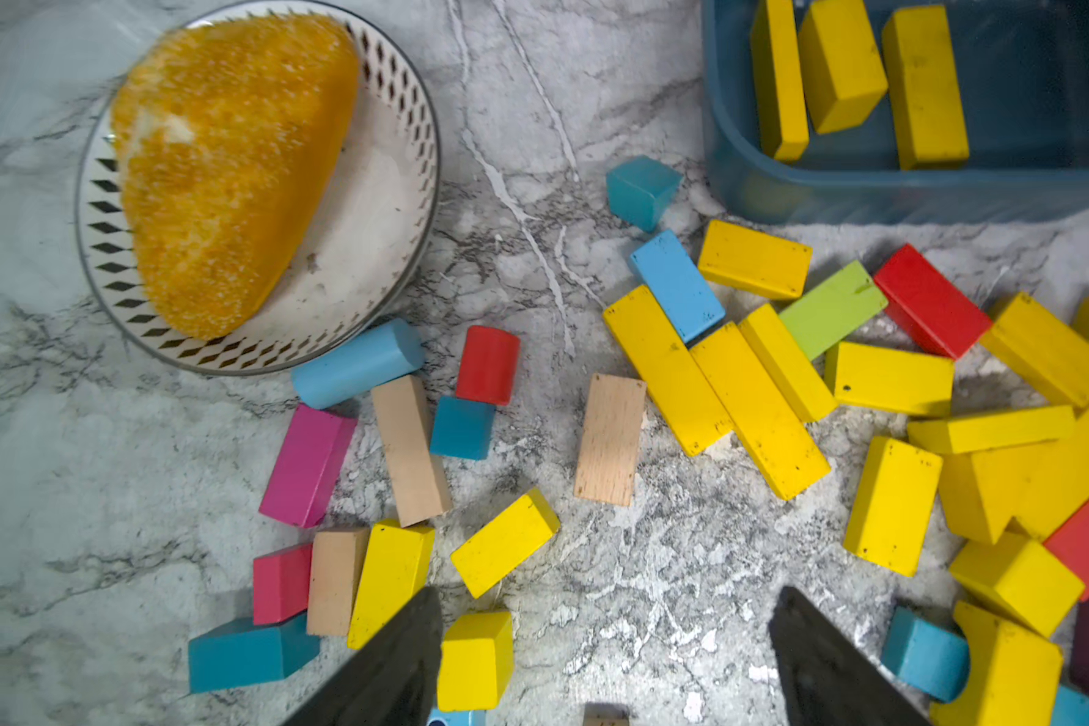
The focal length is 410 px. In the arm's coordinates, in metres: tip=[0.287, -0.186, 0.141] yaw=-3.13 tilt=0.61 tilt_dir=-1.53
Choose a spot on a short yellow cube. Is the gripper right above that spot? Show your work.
Short yellow cube: pixel (473, 660)
Where the gripper would land: (604, 505)
Gap right in the image ≈ -0.063 m
Gap up in the image ≈ -0.062 m
Image right, in the arm's axes = (cos(yaw), sin(yaw)) = (cos(-3.13), sin(-3.13)) = (-1.000, -0.012)
Image up, in the arm's axes = (-sin(yaw), cos(yaw)) = (0.012, -1.000)
Move = gap right × image right + gap up × image up = -0.063 × (-1.000, -0.012) + (-0.062) × (0.012, -1.000) = (0.062, 0.063) m
Target = tip + move = (0.287, -0.186) + (0.062, 0.063) = (0.349, -0.123) m
Distance to move = √(0.062² + 0.063²) = 0.088 m
Lined up (within 0.02 m)? 0.088 ≥ 0.02, so no
